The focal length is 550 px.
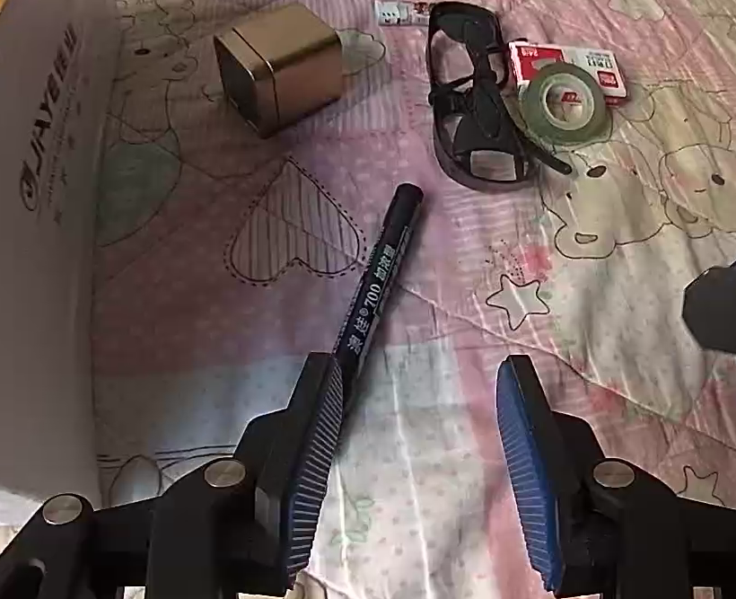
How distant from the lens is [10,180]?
155 millimetres

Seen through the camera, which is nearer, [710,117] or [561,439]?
[561,439]

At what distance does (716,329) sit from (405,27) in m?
0.29

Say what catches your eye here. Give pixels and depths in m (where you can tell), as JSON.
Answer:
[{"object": "black marker", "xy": [378, 275], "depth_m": 0.232}, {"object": "pink quilt", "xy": [731, 246]}, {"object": "cardboard box", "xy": [4, 192], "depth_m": 0.150}]

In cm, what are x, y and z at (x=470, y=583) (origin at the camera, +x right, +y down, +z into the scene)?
(3.6, 10.8, 18.7)

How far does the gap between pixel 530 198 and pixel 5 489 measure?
255 millimetres

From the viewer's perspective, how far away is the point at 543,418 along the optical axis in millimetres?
97

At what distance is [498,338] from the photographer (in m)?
0.23

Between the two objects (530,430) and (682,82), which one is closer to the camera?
(530,430)

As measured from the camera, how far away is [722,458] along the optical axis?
0.680 ft

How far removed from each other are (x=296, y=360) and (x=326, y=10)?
0.793ft

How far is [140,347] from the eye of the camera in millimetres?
225

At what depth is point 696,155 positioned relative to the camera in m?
0.29

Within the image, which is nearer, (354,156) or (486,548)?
(486,548)

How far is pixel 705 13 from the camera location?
0.37m

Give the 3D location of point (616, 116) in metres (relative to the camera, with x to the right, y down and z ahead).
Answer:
(0.151, -0.110, 0.300)

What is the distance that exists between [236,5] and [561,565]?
0.37 meters

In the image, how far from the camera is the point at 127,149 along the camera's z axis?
0.893 feet
